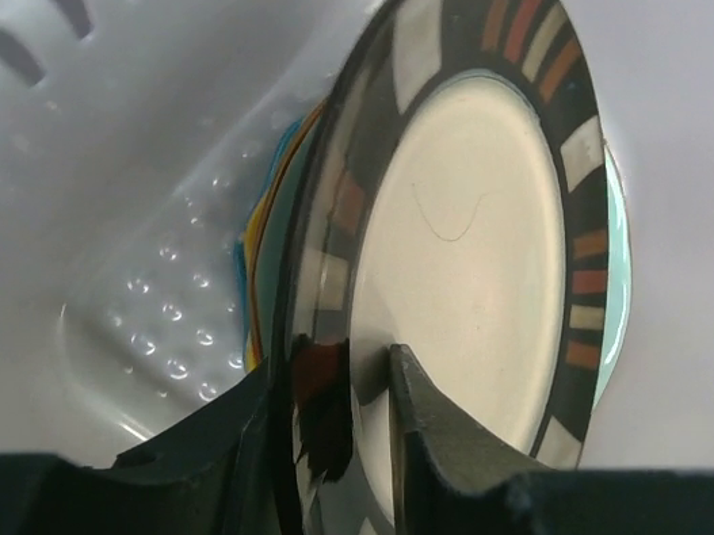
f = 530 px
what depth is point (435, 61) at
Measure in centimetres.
12.6

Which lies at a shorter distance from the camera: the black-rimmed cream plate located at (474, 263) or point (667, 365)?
black-rimmed cream plate located at (474, 263)

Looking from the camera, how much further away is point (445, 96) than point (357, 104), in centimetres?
3.7

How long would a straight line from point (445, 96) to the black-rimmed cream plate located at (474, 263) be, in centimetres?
5.6

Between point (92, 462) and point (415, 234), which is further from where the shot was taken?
point (92, 462)

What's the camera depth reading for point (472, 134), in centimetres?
15.6

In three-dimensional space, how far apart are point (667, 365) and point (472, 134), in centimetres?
16.9

